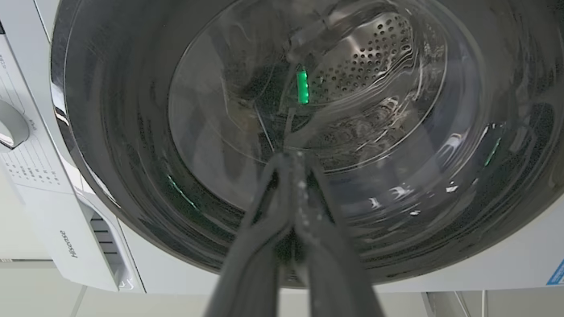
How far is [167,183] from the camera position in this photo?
1.357ft

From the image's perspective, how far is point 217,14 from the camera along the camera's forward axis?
0.971ft

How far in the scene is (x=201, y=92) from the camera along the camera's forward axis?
375mm

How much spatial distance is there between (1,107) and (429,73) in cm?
44.8

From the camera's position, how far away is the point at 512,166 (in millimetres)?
382

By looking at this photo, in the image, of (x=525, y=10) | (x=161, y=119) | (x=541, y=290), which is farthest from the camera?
(x=541, y=290)

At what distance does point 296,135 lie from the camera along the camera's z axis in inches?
17.12

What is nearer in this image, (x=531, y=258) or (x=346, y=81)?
(x=346, y=81)

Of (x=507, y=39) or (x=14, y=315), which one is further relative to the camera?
(x=14, y=315)

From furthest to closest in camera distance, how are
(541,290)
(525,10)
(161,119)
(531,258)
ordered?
(541,290), (531,258), (161,119), (525,10)

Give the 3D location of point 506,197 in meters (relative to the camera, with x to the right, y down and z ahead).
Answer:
(0.231, 0.040, 0.405)

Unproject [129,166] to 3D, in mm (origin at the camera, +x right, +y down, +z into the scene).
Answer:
(-146, 8, 378)

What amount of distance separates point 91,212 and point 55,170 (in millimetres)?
69

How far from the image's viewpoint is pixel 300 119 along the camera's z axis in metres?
0.422

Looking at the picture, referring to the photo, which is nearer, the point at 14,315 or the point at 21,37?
the point at 21,37

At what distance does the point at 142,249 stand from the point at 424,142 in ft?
1.269

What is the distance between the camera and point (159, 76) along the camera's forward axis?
32.3 cm

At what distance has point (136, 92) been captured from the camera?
1.075ft

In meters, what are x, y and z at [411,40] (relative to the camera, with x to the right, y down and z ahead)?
(0.113, -0.104, 0.342)

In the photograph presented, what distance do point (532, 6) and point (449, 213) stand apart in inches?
9.04

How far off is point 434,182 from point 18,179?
0.493 m

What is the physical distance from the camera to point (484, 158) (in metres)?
0.390

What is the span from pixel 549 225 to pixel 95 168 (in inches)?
20.97
